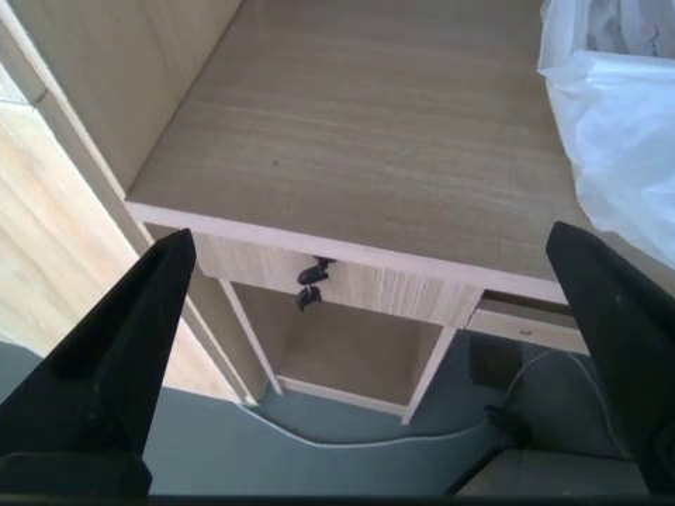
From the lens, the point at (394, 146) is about 41 centimetres away.
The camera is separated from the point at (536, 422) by 94 centimetres.
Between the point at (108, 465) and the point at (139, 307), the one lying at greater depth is the point at (139, 307).
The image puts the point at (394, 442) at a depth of 93 centimetres.
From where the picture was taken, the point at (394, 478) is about 89 centimetres away.
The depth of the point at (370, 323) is 94 centimetres.
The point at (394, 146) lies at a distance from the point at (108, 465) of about 38 centimetres.
